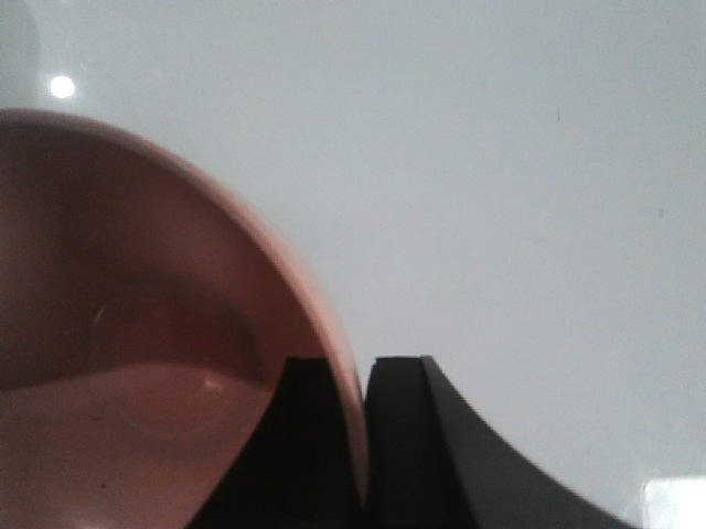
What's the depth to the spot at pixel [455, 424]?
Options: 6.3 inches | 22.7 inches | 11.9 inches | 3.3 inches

3.3 inches

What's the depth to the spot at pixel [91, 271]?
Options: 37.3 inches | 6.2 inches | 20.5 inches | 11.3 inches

6.2 inches

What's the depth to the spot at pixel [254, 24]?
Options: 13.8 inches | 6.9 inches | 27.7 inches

13.8 inches

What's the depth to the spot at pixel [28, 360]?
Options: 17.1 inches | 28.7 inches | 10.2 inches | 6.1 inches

6.1 inches

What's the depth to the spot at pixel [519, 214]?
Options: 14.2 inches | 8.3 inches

14.2 inches

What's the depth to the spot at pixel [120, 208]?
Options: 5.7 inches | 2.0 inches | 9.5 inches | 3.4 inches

5.7 inches

